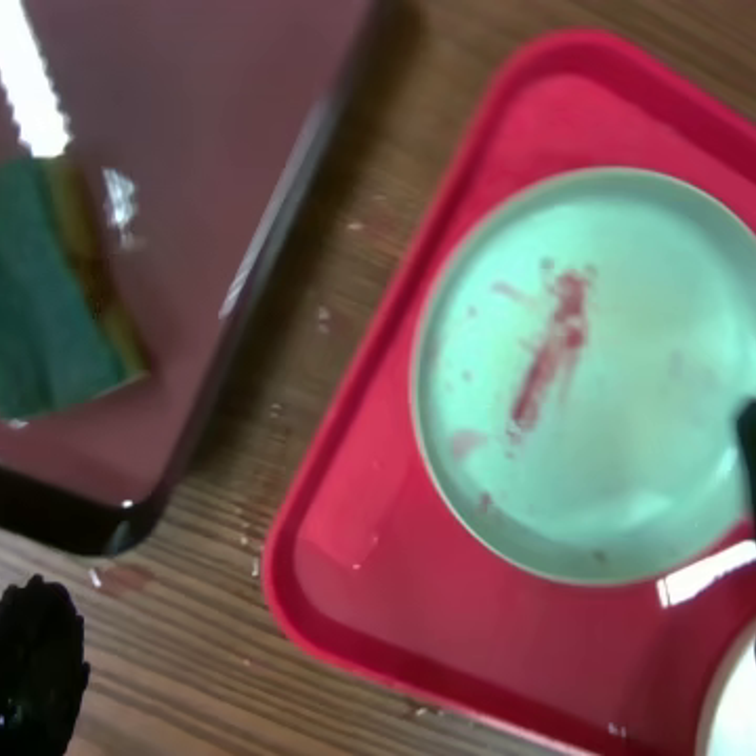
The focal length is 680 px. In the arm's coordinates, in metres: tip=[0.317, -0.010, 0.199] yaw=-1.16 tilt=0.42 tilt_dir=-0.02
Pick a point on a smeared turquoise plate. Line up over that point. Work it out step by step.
Smeared turquoise plate: pixel (610, 326)
Going straight down, the gripper lands at: (331, 423)
Error right in the image ≈ 0.129 m
Error up in the image ≈ 0.043 m
Image right, in the arm's axes = (cos(yaw), sin(yaw)) = (cos(-1.16), sin(-1.16)) = (0.399, -0.917)
Image up, in the arm's axes = (-sin(yaw), cos(yaw)) = (0.917, 0.399)
Move = error right × image right + error up × image up = 0.129 × (0.399, -0.917) + 0.043 × (0.917, 0.399) = (0.091, -0.101) m
New position = tip + move = (0.317, -0.010) + (0.091, -0.101) = (0.408, -0.111) m
Distance to move = √(0.091² + (-0.101)²) = 0.136 m
Lined up before moving (within 0.02 m)? 0.136 ≥ 0.02, so no
